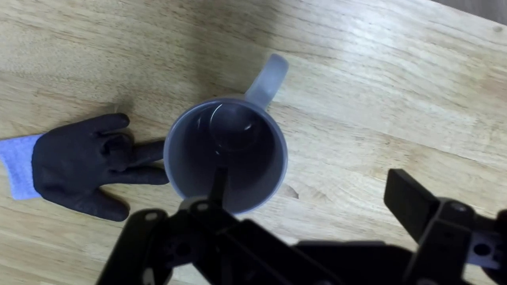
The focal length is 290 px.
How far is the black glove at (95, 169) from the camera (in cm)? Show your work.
Physical size ~ 13.2 cm
Edges: (33, 178), (152, 162)
Size in the image = sqrt((152 - 33)**2 + (178 - 162)**2) = 120 px
Depth = focal length * physical size / size in the image = 290 * 13.2 / 120 = 31.9 cm
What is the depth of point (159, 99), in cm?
31.4
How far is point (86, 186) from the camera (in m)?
0.325
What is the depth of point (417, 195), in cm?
13.0
